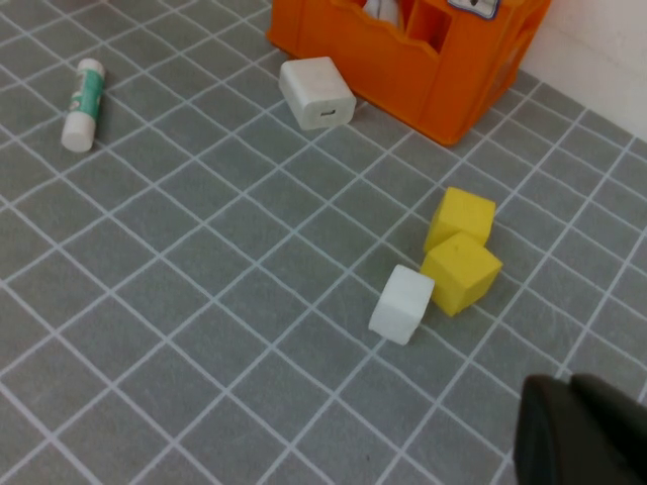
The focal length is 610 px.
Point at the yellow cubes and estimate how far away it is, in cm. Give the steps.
Location: (461, 249)
Opposite edges: (432, 247), (482, 297)
Span in the image = sqrt((482 - 432)^2 + (297 - 247)^2) = 71 px
Actual span ≈ 4.9 cm
Distance from the camera = focal length * actual span / span in the image = 610 * 4.9 / 71 = 42.1 cm
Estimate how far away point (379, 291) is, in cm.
41.7
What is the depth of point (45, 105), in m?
0.470
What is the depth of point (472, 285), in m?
0.387
